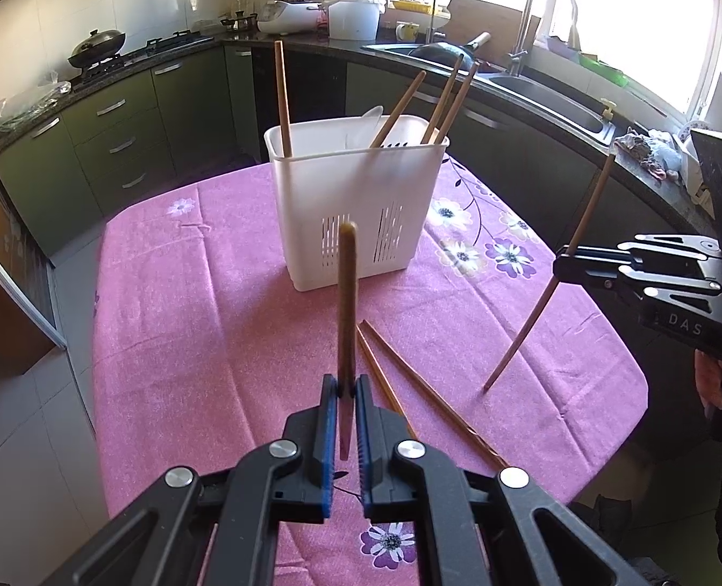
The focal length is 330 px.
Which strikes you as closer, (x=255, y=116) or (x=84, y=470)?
(x=84, y=470)

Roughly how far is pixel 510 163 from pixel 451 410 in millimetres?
708

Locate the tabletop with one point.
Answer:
[196, 328]

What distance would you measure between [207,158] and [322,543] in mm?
1938

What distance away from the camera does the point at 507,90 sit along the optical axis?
2.260ft

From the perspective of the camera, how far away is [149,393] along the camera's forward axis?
0.25 meters

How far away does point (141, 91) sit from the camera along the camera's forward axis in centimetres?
108.1

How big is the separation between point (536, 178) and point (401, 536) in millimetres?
803

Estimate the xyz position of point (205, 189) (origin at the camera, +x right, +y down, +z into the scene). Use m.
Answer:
(-0.234, -0.160, 0.447)

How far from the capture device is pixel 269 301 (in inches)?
12.95

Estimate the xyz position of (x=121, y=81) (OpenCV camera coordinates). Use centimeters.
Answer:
(-106.1, -98.0, 96.3)

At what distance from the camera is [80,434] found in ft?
2.54

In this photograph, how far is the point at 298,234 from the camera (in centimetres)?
27.1

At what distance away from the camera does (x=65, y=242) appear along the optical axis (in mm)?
1205

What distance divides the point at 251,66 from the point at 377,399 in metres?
1.55

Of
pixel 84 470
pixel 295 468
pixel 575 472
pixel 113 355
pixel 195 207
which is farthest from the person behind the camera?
pixel 84 470

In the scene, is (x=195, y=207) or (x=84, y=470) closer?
(x=195, y=207)

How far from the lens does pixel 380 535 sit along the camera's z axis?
7.99 inches
